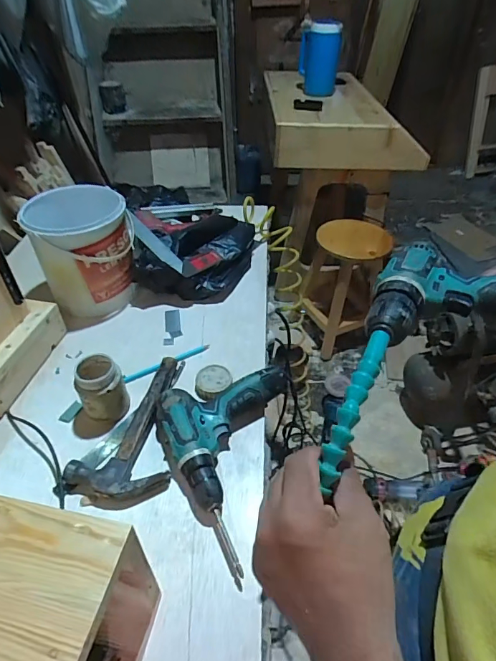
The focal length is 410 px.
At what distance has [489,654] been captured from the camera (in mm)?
220

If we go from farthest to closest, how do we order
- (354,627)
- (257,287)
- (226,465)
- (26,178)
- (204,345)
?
(26,178) → (257,287) → (204,345) → (226,465) → (354,627)

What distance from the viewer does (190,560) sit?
484 mm

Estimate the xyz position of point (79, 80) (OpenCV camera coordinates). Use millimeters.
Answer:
(-744, -1101, 1791)

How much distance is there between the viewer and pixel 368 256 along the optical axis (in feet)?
4.971

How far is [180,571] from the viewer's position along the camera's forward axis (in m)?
0.473

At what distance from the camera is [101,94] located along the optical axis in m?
2.000

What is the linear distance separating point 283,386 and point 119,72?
215.1 cm

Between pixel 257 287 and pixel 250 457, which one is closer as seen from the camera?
pixel 250 457

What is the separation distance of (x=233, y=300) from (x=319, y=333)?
106.8cm

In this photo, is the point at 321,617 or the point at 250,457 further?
the point at 250,457

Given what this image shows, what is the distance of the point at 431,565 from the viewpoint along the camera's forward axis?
0.293m

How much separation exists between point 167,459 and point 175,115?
2084 mm

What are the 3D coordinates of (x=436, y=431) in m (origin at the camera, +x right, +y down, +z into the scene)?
(0.648, 0.348, 1.395)

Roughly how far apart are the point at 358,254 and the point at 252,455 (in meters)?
1.117

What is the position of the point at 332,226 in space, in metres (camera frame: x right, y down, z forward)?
(0.338, -0.412, 1.616)

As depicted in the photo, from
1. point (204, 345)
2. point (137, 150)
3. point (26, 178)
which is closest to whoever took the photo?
point (204, 345)

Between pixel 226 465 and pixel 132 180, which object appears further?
pixel 132 180

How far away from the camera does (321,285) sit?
6.235 ft

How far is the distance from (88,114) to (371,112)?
1289 millimetres

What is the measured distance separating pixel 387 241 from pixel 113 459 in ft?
4.237

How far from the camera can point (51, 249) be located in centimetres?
69.3

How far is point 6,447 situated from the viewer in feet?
1.915
